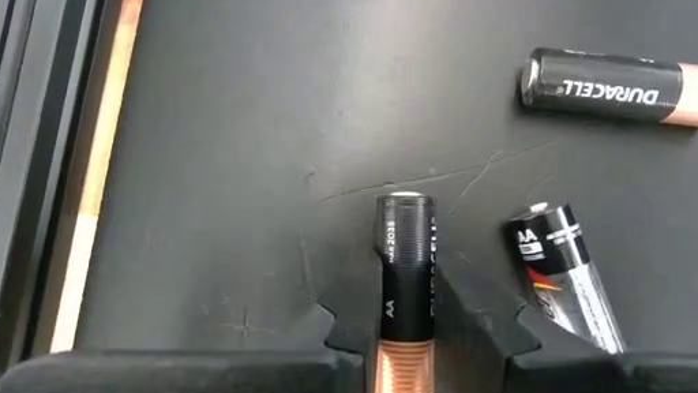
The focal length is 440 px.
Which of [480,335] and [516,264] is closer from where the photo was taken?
[480,335]

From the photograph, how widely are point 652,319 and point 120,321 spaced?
0.126 m

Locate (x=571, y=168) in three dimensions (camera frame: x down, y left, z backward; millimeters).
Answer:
(-7, -53, -103)

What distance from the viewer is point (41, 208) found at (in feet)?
0.348

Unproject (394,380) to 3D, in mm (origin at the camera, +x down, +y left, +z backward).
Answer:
(39, -10, -93)

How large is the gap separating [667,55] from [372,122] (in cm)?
7.3

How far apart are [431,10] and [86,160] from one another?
9.2cm

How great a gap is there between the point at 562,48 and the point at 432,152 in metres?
0.041

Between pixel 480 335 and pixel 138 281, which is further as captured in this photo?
pixel 138 281

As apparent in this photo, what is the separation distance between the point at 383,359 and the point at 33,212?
8.7 centimetres

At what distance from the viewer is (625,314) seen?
0.331ft

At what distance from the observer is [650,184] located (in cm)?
10.2

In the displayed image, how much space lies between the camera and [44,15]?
0.338 feet

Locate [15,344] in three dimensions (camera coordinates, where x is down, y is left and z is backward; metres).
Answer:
(0.034, 0.077, -0.104)

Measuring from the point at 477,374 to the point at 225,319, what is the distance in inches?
2.41

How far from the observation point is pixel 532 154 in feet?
0.339

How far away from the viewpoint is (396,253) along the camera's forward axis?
97mm

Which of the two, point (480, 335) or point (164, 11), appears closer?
point (480, 335)

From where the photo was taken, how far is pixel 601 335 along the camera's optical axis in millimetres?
90

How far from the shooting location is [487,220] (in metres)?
0.103

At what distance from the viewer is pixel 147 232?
4.23 inches
